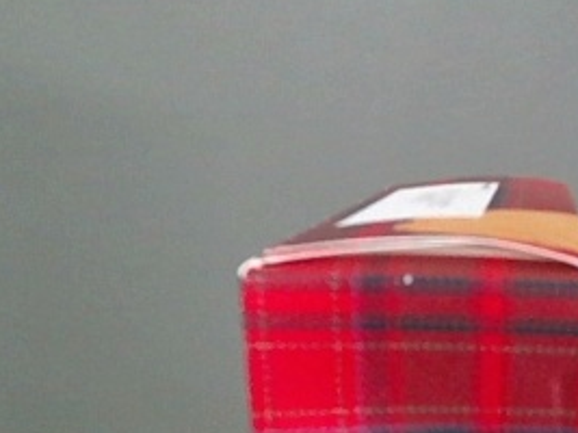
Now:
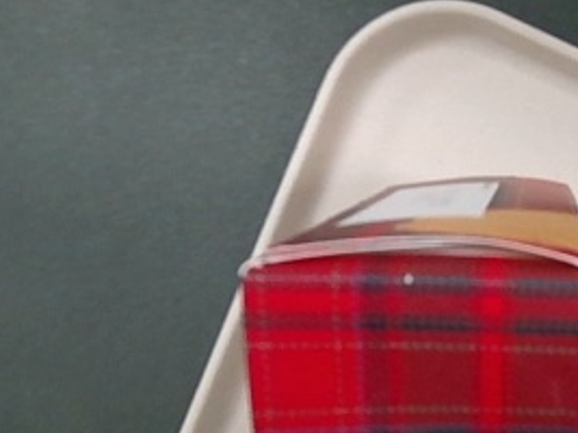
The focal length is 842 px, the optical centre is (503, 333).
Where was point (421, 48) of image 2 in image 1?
out of view
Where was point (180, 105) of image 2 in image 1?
out of view
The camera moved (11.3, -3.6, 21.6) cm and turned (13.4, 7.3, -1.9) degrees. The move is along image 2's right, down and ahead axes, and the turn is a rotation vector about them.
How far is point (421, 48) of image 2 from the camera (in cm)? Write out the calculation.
Match in image 1: out of view, so can't triangulate
Depth by eye ≈ 22.7 cm
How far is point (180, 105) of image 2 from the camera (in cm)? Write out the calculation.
Match in image 1: out of view, so can't triangulate
Depth by eye ≈ 22.6 cm
